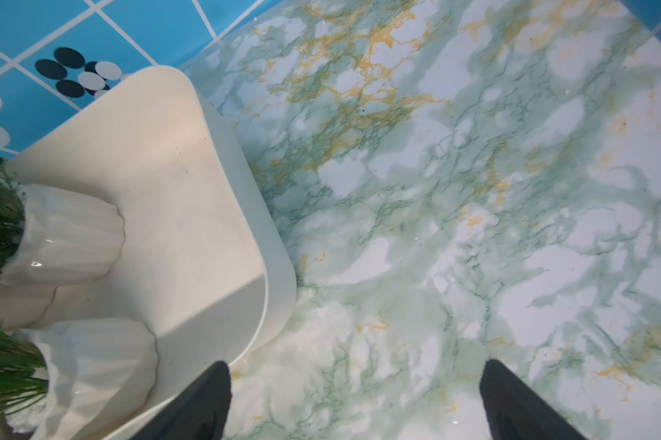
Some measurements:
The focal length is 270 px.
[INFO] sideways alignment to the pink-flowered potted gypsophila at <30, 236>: left: 11 in
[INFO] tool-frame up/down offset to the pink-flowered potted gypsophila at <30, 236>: down: 1 in
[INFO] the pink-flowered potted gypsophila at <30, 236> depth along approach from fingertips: 5 in
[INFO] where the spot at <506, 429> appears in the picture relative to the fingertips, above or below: below
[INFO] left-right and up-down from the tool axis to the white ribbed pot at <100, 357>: left: 8 in; down: 4 in
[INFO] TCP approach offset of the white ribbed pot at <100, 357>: 3 in
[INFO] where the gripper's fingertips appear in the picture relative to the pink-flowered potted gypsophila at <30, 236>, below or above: below
